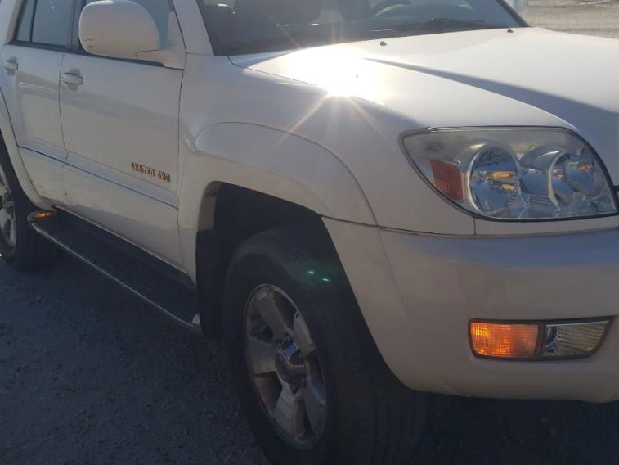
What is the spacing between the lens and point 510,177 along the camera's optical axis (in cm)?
228

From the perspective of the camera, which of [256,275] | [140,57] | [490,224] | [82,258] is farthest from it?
[82,258]

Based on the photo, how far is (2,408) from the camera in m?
3.73

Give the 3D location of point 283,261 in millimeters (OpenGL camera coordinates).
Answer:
(-81, -90, -2652)

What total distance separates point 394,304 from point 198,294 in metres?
1.16

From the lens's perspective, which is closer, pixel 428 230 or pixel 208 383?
pixel 428 230

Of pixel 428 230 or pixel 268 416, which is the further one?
pixel 268 416

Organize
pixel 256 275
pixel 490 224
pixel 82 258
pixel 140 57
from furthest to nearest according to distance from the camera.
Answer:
1. pixel 82 258
2. pixel 140 57
3. pixel 256 275
4. pixel 490 224

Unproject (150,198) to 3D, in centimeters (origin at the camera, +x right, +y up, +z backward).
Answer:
(-65, 14, -349)

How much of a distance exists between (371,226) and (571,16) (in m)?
23.6

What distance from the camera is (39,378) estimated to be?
13.1 ft

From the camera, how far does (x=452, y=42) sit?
3307 millimetres

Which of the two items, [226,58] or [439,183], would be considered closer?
[439,183]

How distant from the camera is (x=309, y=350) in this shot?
9.03 ft

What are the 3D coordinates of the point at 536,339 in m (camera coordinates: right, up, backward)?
(0.61, -0.29, -2.26)

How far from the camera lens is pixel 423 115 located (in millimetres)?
2358

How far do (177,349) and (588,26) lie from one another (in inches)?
705

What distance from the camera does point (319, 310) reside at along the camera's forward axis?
2553mm

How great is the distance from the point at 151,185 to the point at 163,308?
0.50m

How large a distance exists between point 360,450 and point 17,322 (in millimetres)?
2707

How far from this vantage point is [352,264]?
2.43 meters

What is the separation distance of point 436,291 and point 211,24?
155cm

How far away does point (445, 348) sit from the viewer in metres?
2.31
